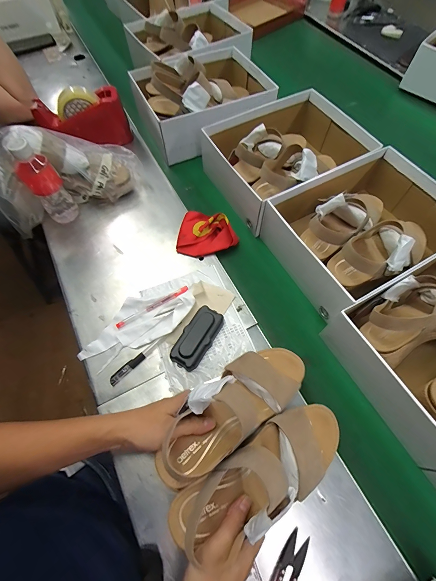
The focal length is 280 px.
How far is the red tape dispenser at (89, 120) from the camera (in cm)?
65.4
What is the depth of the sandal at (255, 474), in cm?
31.8
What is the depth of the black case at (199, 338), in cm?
46.3
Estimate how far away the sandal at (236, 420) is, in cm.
35.5
